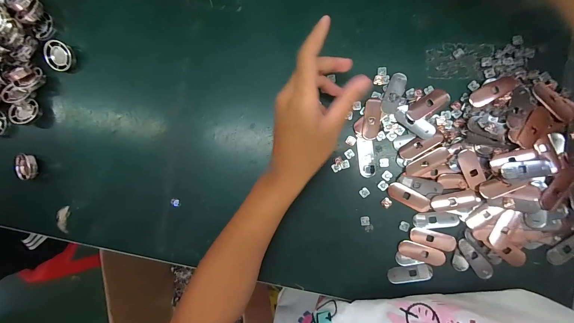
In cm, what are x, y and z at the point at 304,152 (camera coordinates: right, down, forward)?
(1.7, -0.8, 23.7)

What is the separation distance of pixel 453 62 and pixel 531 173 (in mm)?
145

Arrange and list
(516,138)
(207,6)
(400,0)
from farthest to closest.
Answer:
(207,6), (400,0), (516,138)

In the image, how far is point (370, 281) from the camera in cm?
29.7

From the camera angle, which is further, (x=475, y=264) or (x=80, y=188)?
(x=80, y=188)

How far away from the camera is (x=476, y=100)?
280mm

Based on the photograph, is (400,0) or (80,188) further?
(80,188)

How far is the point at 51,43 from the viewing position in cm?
34.3

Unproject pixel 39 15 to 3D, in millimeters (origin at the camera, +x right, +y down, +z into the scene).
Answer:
(-354, -209, 358)

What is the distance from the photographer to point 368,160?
0.978 ft

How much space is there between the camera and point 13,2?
357 mm

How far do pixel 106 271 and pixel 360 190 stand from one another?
85.4cm

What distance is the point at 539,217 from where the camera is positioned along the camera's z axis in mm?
266

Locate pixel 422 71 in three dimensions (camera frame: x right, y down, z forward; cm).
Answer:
(15.8, -10.5, 29.2)

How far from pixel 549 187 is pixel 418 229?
0.14 metres

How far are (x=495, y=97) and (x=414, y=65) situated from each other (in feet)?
0.30

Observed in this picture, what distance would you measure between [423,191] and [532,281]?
14.8 cm

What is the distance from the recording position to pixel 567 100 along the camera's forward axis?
0.27 metres

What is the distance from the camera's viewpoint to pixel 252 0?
322 millimetres

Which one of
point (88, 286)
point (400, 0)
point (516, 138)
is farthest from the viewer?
point (88, 286)

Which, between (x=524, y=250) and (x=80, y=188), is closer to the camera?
(x=524, y=250)

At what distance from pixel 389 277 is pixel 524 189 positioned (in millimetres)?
173

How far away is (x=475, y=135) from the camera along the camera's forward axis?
0.894 feet
